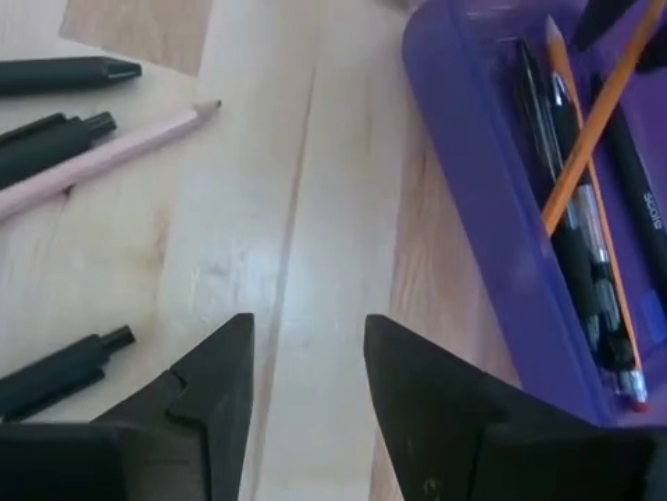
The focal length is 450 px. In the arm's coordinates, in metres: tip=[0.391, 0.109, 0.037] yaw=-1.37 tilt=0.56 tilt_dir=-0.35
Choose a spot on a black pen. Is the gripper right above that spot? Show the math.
Black pen: at (67, 370)
Spot straight below the gripper: (252, 322)
Gap right in the image ≈ -0.059 m
Gap up in the image ≈ -0.014 m
Image right, in the arm's axes = (cos(yaw), sin(yaw)) = (cos(-1.37), sin(-1.37)) = (0.199, -0.980)
Image up, in the arm's axes = (-sin(yaw), cos(yaw)) = (0.980, 0.199)
Move = gap right × image right + gap up × image up = -0.059 × (0.199, -0.980) + (-0.014) × (0.980, 0.199) = (-0.025, 0.055) m
New position = tip + move = (0.391, 0.109) + (-0.025, 0.055) = (0.366, 0.164) m
Distance to move = √((-0.025)² + 0.055²) = 0.060 m
Lined up (within 0.02 m)? 0.060 ≥ 0.02, so no
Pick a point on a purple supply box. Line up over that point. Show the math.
Purple supply box: at (463, 32)
Spot straight below the gripper: (252, 322)
Gap right in the image ≈ 0.064 m
Gap up in the image ≈ 0.099 m
Image right, in the arm's axes = (cos(yaw), sin(yaw)) = (cos(-1.37), sin(-1.37)) = (0.199, -0.980)
Image up, in the arm's axes = (-sin(yaw), cos(yaw)) = (0.980, 0.199)
Move = gap right × image right + gap up × image up = 0.064 × (0.199, -0.980) + 0.099 × (0.980, 0.199) = (0.110, -0.043) m
New position = tip + move = (0.391, 0.109) + (0.110, -0.043) = (0.501, 0.066) m
Distance to move = √(0.110² + (-0.043)²) = 0.118 m
Lined up to begin with (within 0.02 m)? 0.118 ≥ 0.02, so no
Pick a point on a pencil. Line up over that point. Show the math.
Pencil: at (31, 192)
Spot straight below the gripper: (252, 322)
Gap right in the image ≈ -0.072 m
Gap up in the image ≈ 0.039 m
Image right, in the arm's axes = (cos(yaw), sin(yaw)) = (cos(-1.37), sin(-1.37)) = (0.199, -0.980)
Image up, in the arm's axes = (-sin(yaw), cos(yaw)) = (0.980, 0.199)
Move = gap right × image right + gap up × image up = -0.072 × (0.199, -0.980) + 0.039 × (0.980, 0.199) = (0.024, 0.078) m
New position = tip + move = (0.391, 0.109) + (0.024, 0.078) = (0.415, 0.187) m
Distance to move = √(0.024² + 0.078²) = 0.082 m
Lined up to begin with (within 0.02 m)? 0.082 ≥ 0.02, so no
